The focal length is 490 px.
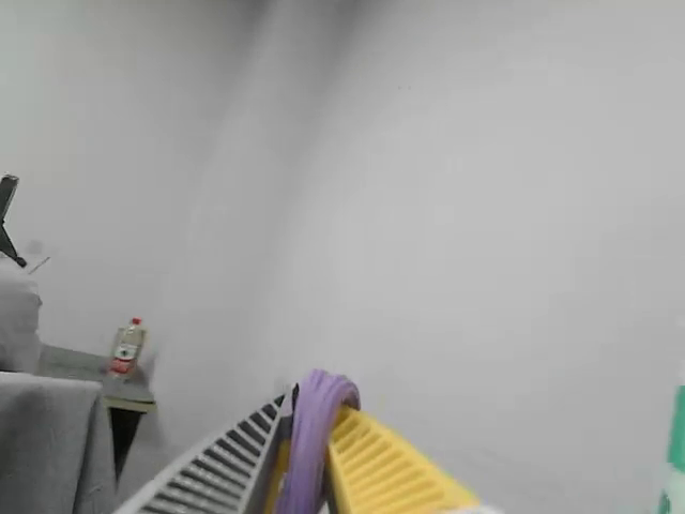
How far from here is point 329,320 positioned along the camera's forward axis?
1.45 m

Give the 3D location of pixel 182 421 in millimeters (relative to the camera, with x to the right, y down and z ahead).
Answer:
(-571, 649, 1880)

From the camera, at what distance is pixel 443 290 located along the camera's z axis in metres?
1.10

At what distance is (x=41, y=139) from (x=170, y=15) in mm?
708

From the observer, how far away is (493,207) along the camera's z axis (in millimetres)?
1043

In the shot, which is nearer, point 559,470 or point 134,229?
point 559,470

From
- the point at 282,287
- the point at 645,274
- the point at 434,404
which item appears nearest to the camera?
the point at 645,274

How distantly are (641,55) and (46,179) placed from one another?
6.171 feet

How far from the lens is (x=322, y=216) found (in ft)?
5.32

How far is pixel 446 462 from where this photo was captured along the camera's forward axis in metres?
0.98

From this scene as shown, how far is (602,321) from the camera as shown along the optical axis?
0.79 m

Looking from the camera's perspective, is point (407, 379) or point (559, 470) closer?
point (559, 470)

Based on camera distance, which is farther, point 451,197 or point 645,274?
point 451,197

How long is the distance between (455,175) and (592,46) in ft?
1.21

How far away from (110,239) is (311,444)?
6.623 ft

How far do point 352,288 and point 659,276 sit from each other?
2.604ft

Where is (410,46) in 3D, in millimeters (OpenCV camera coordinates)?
(234, -607, 1440)

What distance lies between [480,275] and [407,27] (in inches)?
33.80

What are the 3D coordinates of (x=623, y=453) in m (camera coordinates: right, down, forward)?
(0.425, 0.292, 0.708)

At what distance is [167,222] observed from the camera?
2.01 metres

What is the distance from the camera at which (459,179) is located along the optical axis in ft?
3.77

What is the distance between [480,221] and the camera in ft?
3.50

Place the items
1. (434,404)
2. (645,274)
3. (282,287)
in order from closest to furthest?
1. (645,274)
2. (434,404)
3. (282,287)
